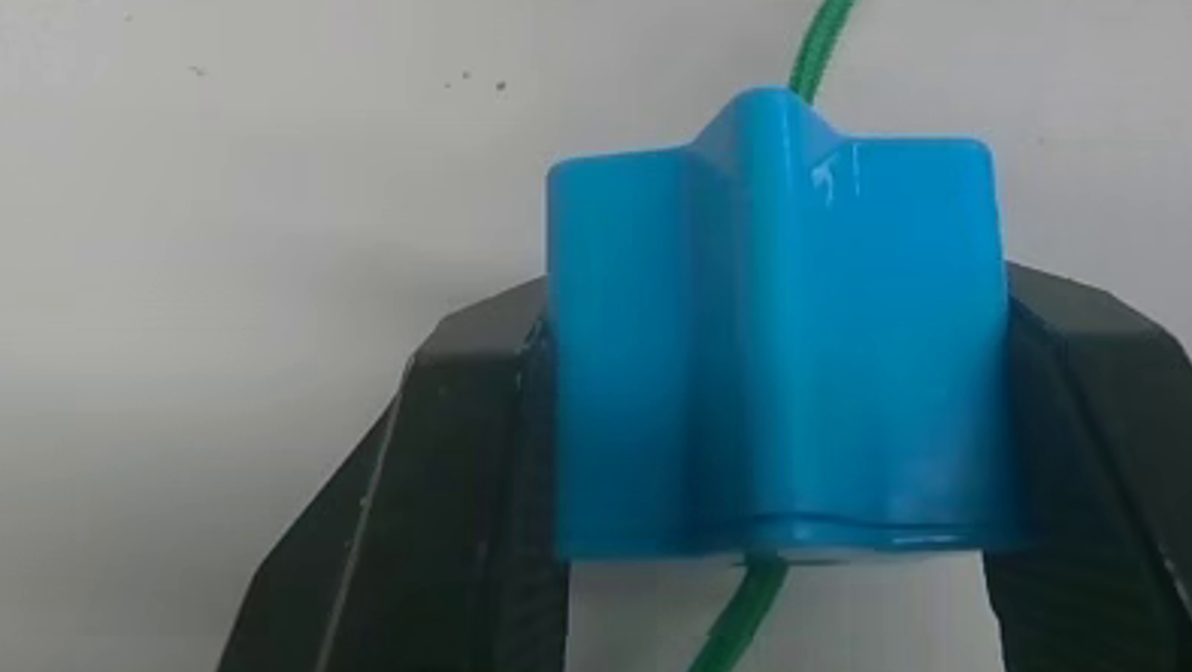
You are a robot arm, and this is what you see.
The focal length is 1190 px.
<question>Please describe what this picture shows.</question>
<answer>A dark two-fingered gripper holds a glossy blue object with a raised ridge, above a pale surface with a green cord running beneath it.</answer>
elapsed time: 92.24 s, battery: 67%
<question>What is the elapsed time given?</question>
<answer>92.24 s</answer>
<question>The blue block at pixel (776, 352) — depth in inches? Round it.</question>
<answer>3 inches</answer>
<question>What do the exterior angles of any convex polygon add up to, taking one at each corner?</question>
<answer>They always add up to 360 degrees.</answer>
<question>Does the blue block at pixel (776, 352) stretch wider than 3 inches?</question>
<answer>No</answer>
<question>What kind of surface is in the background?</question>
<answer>A plain, pale grey or white surface</answer>
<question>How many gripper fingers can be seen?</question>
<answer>Two</answer>
